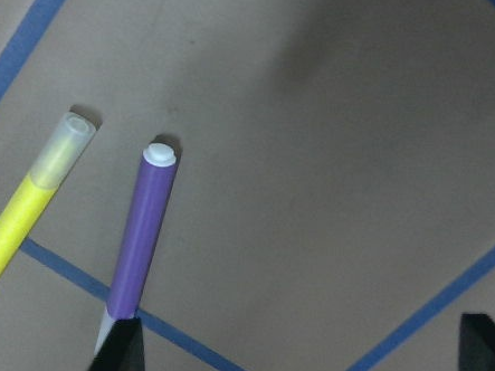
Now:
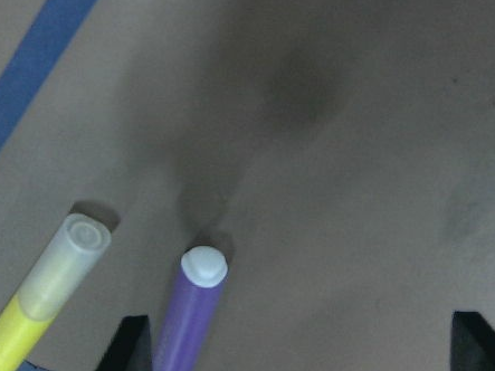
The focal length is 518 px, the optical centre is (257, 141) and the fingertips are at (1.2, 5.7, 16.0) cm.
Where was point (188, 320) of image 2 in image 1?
[148, 192]
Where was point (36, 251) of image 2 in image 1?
[45, 143]
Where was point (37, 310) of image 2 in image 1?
[43, 180]
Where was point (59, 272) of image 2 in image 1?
[60, 149]
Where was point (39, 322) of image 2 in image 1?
[45, 190]
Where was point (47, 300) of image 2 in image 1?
[51, 171]
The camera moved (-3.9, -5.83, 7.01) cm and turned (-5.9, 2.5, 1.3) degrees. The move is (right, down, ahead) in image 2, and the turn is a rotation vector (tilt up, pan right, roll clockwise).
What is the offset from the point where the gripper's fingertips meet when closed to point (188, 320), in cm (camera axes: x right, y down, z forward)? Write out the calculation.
Same point in image 1: (148, 192)
Lens distortion: small
Without the rotation = (148, 192) rotated by (5.9, -2.5, -1.3) degrees = (125, 141)
Shift in y = 141 − 320 = -179 px
Pixels from centre = 141 − 141 = 0 px
Depth = (focal length × move down − pixels from centre × move ahead) ÷ shift = (518 × (-5.83) − 0 × 7.01) ÷ (-179) = (-3019.94 − 0) ÷ (-179) = -3019.94 ÷ (-179) = 16.9 cm
Right of the camera = (x − centre x) × depth ÷ focal length = (188 − 257) × 16.9 ÷ 518 = -2.3 cm
Down from the camera = (y − centre y) × depth ÷ focal length = (320 − 141) × 16.9 ÷ 518 = 5.8 cm
From the fingertips = (right, down, depth) − fingertips = (-2.3, 5.8, 16.9) − (1.2, 5.7, 16.0) = (-3.5, 0.1, 0.9) cm
Is that point where the fingertips would close? maybe
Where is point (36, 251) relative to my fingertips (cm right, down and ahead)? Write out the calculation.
Same point in image 1: (45, 143)
Lens distortion: small
Without the rotation = (45, 143) rotated by (5.9, -2.5, -1.3) degrees = (17, 94)
Shift in y = 94 − 251 = -157 px
Pixels from centre = 94 − 141 = -47 px
Depth = (focal length × move down − pixels from centre × move ahead) ÷ shift = (518 × (-5.83) − (-47) × 7.01) ÷ (-157) = (-3019.94 − (-329.47)) ÷ (-157) = -2690.47 ÷ (-157) = 17.1 cm
Right of the camera = (x − centre x) × depth ÷ focal length = (36 − 257) × 17.1 ÷ 518 = -7.3 cm
Down from the camera = (y − centre y) × depth ÷ focal length = (251 − 141) × 17.1 ÷ 518 = 3.6 cm
From the fingertips = (right, down, depth) − fingertips = (-7.3, 3.6, 17.1) − (1.2, 5.7, 16.0) = (-8.5, -2.1, 1.1) cm
Is that point where the fingertips would close? no
